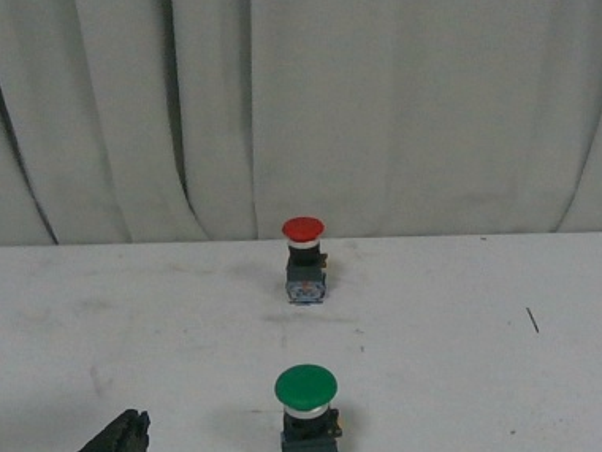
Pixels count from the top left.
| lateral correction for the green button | Left. |
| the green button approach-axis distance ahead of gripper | 21.7 centimeters. |
